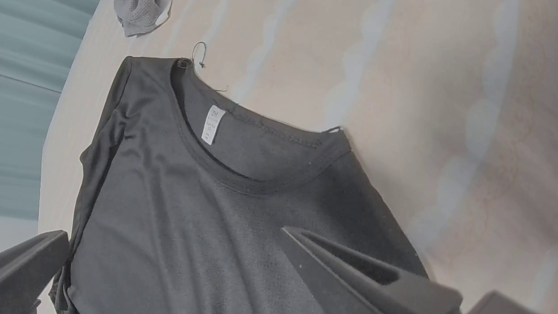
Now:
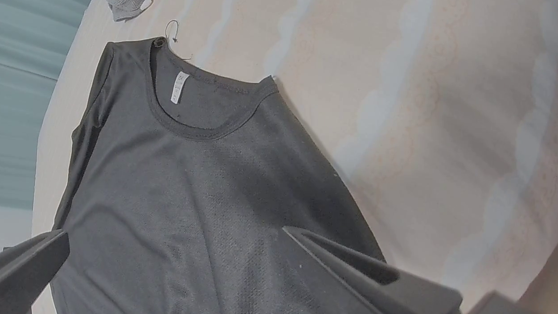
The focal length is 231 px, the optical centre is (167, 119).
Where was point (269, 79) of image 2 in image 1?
[338, 132]
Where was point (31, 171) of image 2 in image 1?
[35, 182]
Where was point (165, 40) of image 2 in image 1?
[190, 63]
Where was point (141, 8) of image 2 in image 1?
[157, 24]
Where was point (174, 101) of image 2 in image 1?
[207, 140]
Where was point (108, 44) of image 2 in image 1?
[127, 60]
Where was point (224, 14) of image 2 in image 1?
[267, 39]
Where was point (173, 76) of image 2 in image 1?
[204, 110]
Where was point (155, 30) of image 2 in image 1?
[176, 50]
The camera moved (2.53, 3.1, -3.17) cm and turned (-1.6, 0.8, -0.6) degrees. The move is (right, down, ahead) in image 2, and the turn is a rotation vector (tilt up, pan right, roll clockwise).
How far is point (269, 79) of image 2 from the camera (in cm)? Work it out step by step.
Match in image 1: (338, 132)
Lens distortion: too large to triangulate
Depth: about 14.6 cm
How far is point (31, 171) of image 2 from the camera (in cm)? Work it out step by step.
Match in image 1: (35, 182)
Lens distortion: too large to triangulate
Depth: about 205.2 cm
